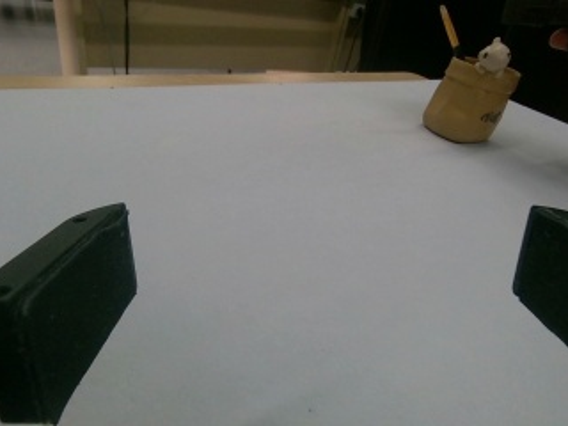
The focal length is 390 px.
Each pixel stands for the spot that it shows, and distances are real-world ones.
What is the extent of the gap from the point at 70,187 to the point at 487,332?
25.3 cm

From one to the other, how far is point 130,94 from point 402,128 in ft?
0.935

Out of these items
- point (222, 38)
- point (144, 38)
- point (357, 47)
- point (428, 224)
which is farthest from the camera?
point (357, 47)

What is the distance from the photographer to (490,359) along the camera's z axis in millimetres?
187

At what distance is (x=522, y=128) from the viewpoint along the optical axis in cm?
50.9

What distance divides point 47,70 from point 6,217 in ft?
7.925

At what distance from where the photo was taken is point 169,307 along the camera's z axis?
0.178m

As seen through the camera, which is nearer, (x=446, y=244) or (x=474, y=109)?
(x=446, y=244)

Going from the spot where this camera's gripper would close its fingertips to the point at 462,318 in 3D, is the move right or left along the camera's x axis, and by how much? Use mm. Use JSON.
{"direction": "right", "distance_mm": 86}

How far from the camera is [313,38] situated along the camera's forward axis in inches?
73.59

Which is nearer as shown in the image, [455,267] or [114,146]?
[455,267]

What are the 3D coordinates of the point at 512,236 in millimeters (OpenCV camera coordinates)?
(169, 18, 284)

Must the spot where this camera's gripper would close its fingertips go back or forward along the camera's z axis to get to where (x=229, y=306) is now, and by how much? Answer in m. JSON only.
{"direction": "forward", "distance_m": 0.074}

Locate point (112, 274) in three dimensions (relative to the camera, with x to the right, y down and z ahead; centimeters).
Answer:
(-3.6, 1.3, 8.1)

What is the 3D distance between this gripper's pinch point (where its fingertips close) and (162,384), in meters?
0.094

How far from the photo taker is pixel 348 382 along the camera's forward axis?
0.164m

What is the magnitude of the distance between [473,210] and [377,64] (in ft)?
4.803

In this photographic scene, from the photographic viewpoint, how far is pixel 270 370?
0.163 metres

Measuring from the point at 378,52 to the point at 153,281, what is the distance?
5.352 feet

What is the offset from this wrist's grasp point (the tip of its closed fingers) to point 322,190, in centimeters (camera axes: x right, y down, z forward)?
(1.9, -1.9, 17.7)

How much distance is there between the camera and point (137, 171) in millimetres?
264

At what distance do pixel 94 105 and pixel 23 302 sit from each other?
0.324 meters

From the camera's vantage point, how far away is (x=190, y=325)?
0.567ft

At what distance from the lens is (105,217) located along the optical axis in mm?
82

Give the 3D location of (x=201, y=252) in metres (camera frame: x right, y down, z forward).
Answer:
(-0.045, 0.022, 0.211)

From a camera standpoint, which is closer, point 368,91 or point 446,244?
point 446,244

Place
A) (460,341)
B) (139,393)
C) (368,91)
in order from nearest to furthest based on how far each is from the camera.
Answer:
(139,393), (460,341), (368,91)
